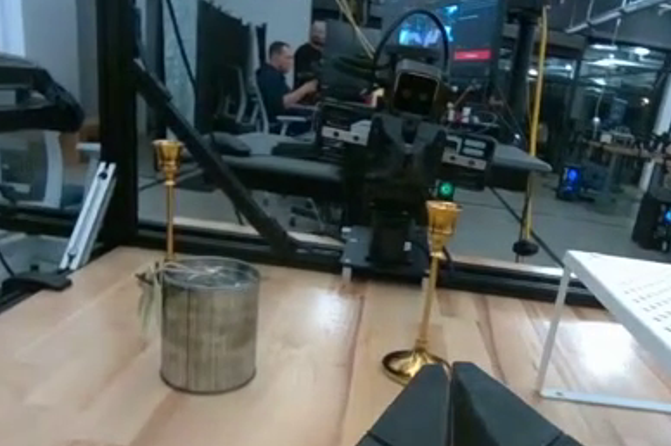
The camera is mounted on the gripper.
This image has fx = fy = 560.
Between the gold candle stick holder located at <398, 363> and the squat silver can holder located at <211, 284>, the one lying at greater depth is the gold candle stick holder.
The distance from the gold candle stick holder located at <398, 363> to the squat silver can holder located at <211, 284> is 18.8 cm.
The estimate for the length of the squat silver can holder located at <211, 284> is 10.8 cm.
